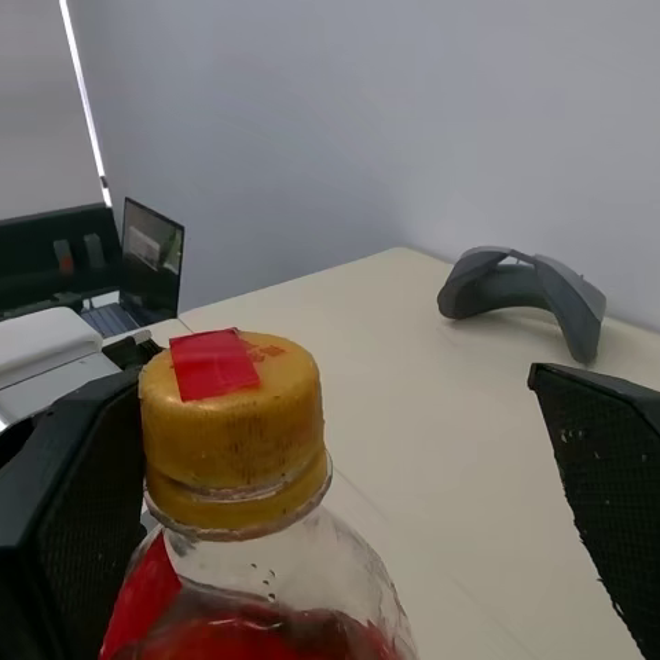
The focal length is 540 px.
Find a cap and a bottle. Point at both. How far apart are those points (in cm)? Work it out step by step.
Cap: at (238, 459), depth ≈ 7.8 cm
Bottle: at (248, 574), depth ≈ 8.7 cm
Offset in the image plane ≈ 2.1 cm
Depth offset = 8.7 − 7.8 = 0.9 cm
Total distance = √(offset in the image plane² + depth offset²) = √(2.1² + 0.9²) = 2.3 cm
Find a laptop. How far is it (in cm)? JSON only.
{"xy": [153, 241], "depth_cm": 92.1}
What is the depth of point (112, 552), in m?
0.074
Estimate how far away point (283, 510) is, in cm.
8.5
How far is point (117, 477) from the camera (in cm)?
7.6
